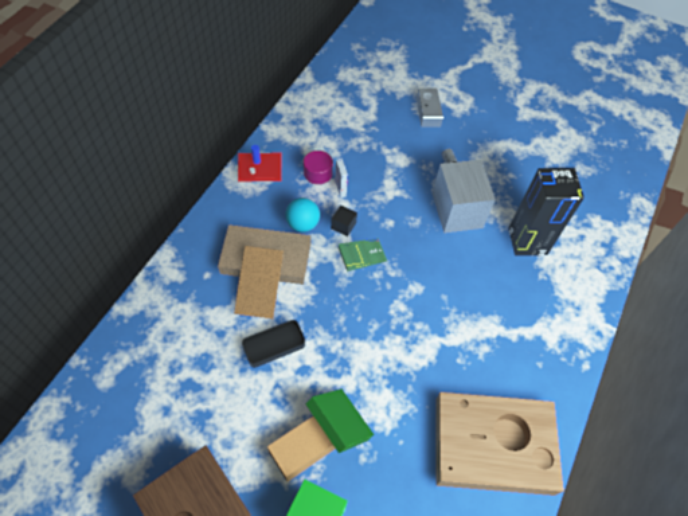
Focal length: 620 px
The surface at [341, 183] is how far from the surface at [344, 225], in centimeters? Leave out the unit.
8
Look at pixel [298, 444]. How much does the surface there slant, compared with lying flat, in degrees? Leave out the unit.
0
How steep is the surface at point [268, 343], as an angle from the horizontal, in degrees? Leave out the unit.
1
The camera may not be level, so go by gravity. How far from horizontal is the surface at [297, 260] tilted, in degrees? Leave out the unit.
0
